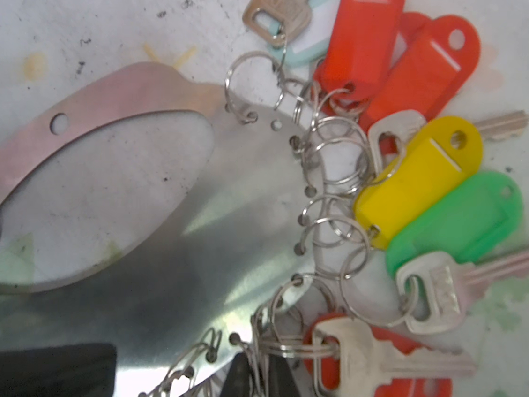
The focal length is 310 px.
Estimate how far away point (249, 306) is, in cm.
11.2
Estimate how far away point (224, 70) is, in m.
0.126
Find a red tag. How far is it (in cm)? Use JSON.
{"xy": [408, 395], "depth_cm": 10.1}
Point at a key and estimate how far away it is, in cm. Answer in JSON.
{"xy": [357, 371], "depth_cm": 10.2}
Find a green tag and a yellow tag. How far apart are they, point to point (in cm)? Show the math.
Green tag: at (458, 223), depth ≈ 10.3 cm
Yellow tag: at (420, 178), depth ≈ 10.4 cm
Offset across the image ≈ 1.8 cm
Depth offset = 10.4 - 10.3 = 0.1 cm
Distance = √(offset across the image² + depth offset²) = √(1.8² + 0.1²) = 1.8 cm
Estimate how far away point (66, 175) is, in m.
0.132
